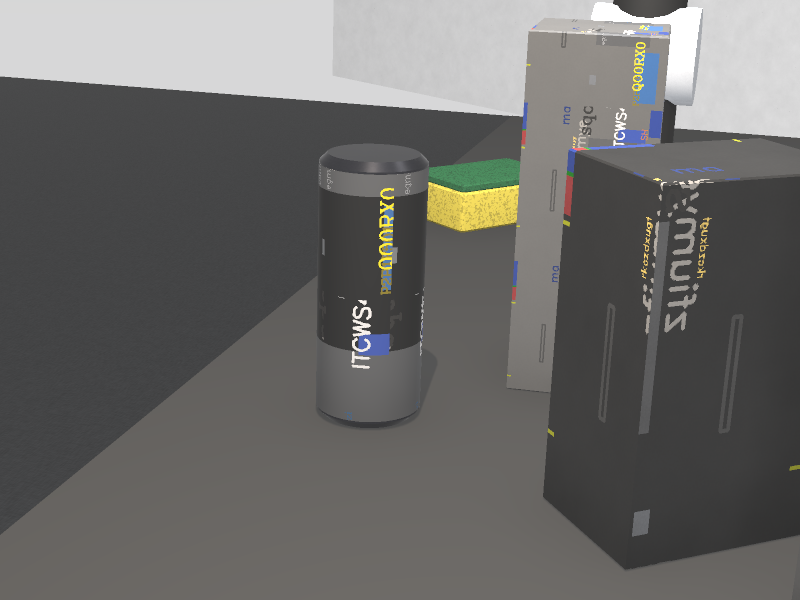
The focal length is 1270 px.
Q1. How far away from the viewer does the can seen at column 370, row 283 sit (cm)? Roughly is fine.
A1. 60 cm, roughly.

Q2. What's the camera depth reading for the box seen at column 678, row 349 (cm)? Roughly is fine.
A2. Close to 48 cm.

Q3. How far from the camera would you say the sponge seen at column 474, row 195 is (cm)? Roughly is fine.
A3. The depth is 99 cm.

Q4. Could you estimate how far the spot at column 77, row 259 is from the camera (cm)? Roughly is fine.
A4. I'd say 309 cm.

Q5. Find the depth of the spot at column 571, row 359. [cm] Roughly is fine.
A5. That's 53 cm.

Q6. Any idea how far the can seen at column 370, row 283 is from the sponge seen at column 474, row 195 (cm)? Roughly is fine.
A6. approx 40 cm

